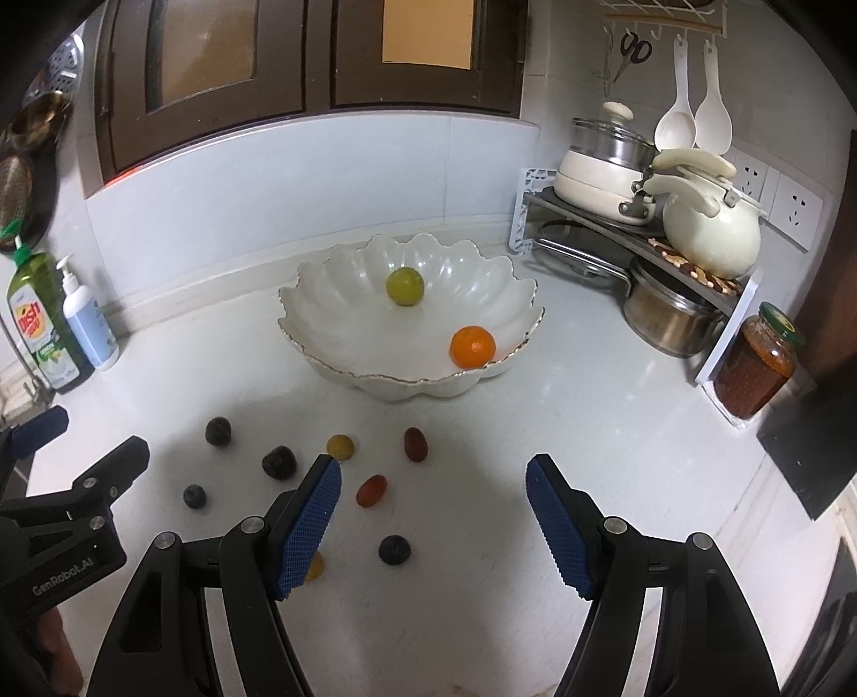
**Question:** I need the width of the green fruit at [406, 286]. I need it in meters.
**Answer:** 0.046 meters

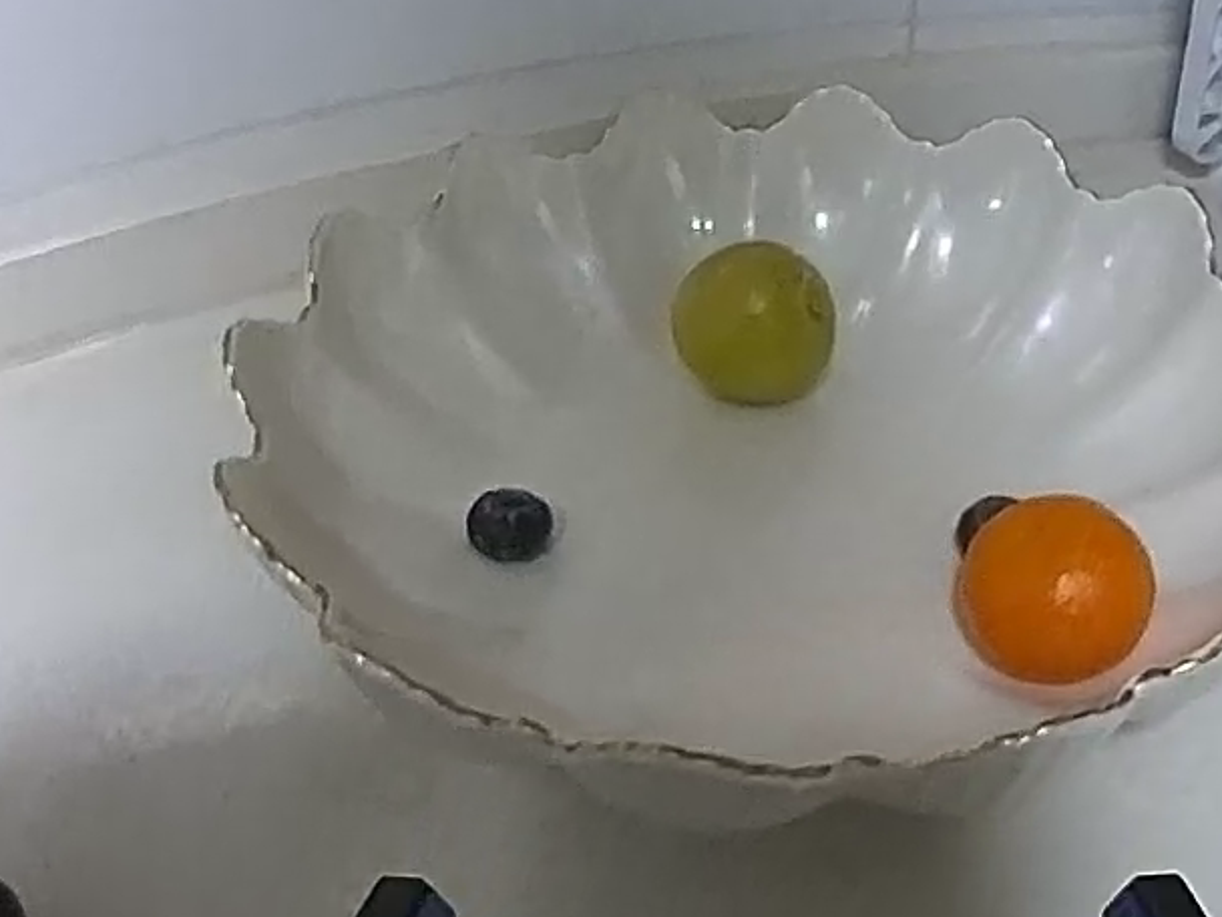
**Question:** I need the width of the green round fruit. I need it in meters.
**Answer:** 0.047 meters

